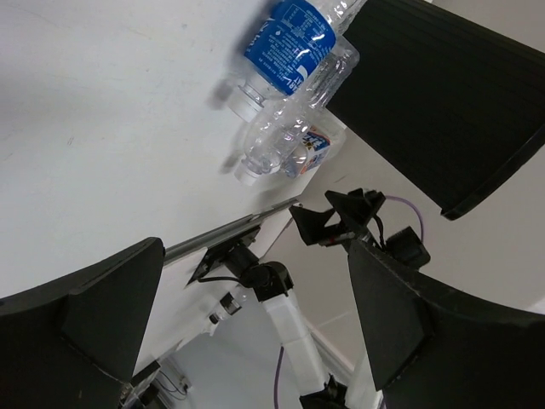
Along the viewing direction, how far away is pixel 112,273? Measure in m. About 0.104 m.
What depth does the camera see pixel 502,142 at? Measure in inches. It's roughly 13.9 in from the lens.
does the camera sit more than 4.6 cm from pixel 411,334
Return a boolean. True
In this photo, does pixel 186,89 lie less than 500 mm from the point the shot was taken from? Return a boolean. True
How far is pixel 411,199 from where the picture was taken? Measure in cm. Roughly 79.3 cm.
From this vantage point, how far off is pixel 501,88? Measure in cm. Looks like 35.6 cm.
